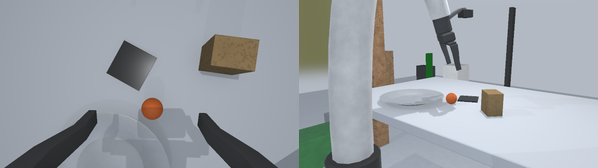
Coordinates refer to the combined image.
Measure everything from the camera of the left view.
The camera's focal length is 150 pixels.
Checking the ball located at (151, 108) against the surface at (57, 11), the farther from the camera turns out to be the surface at (57, 11).
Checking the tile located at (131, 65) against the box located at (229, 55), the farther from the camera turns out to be the tile.
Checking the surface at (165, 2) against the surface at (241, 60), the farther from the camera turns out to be the surface at (165, 2).
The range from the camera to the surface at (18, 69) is 30.8 centimeters.
